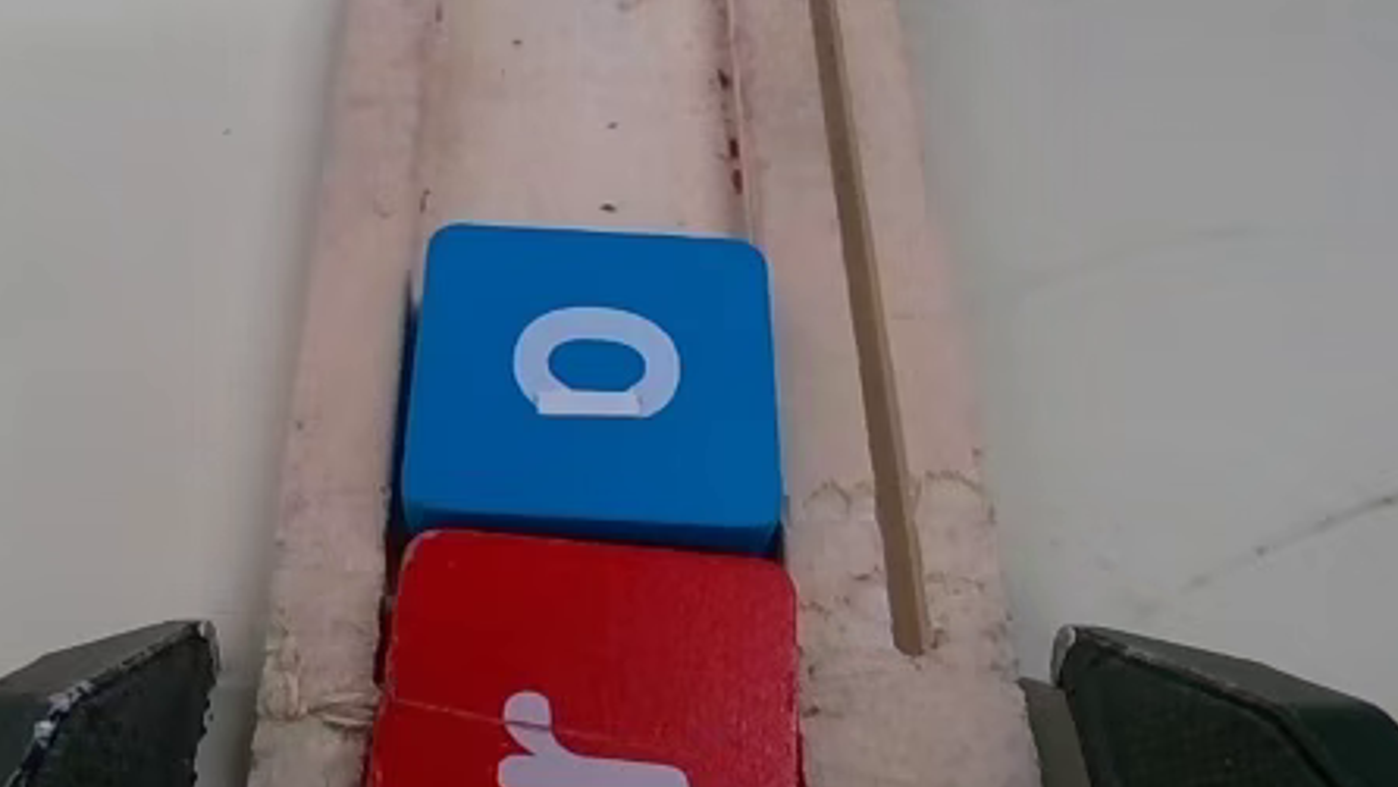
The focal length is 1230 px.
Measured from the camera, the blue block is 102mm away.
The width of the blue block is 30mm.
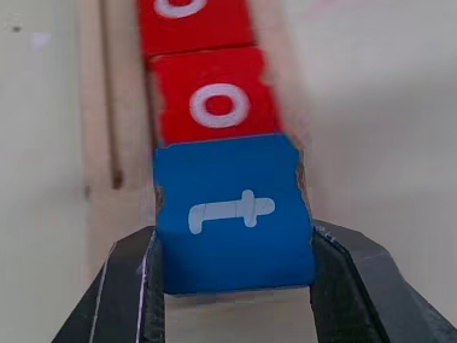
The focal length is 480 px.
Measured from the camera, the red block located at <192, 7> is 139mm away.
